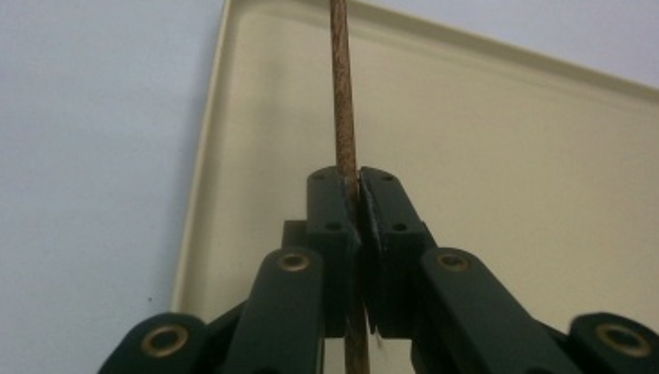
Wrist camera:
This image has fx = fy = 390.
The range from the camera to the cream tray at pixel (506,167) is 21.7 cm.
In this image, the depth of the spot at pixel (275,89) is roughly 18.4 cm.
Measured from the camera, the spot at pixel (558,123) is 25.4 cm away.
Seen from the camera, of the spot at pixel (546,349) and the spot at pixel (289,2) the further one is the spot at pixel (289,2).
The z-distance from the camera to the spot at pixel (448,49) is 25.1 cm.
